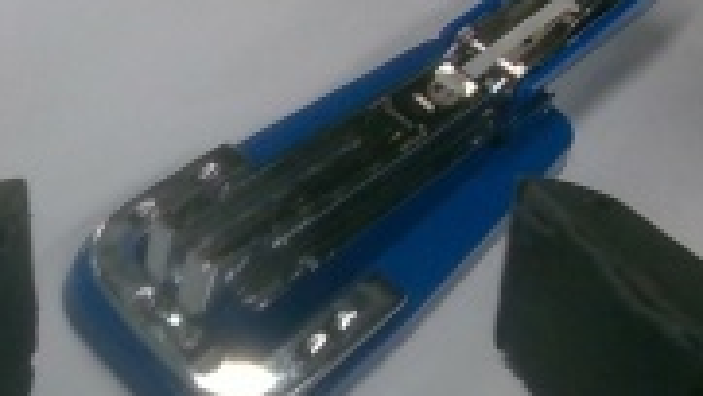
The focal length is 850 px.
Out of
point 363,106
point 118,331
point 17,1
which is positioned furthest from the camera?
point 17,1

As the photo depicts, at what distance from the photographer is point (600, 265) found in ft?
0.280

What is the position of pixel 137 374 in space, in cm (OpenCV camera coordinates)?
(-4.1, 3.4, 15.7)

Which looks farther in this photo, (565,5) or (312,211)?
(565,5)

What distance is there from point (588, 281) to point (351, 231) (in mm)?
87

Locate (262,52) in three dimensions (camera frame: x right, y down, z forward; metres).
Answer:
(-0.025, -0.041, 0.234)

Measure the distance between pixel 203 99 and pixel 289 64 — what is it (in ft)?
0.097

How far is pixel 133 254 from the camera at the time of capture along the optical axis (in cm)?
16.0

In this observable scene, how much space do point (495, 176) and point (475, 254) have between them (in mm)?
22

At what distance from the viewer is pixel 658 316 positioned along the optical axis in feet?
0.255

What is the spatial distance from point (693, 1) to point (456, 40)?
0.137 metres

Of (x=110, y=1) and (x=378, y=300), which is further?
(x=110, y=1)

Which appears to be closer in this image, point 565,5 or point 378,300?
point 378,300

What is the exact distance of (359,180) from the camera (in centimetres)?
17.1

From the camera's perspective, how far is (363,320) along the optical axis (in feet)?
0.556

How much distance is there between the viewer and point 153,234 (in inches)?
5.62

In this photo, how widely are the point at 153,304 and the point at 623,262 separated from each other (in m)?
0.094

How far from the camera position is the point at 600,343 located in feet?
0.281

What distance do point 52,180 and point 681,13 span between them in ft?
0.713

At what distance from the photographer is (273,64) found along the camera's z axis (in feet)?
0.762

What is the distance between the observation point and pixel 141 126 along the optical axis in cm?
20.4

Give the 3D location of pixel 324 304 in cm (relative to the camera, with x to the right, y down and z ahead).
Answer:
(-0.6, 2.1, 16.7)

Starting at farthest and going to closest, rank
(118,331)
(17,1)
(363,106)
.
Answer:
(17,1), (363,106), (118,331)
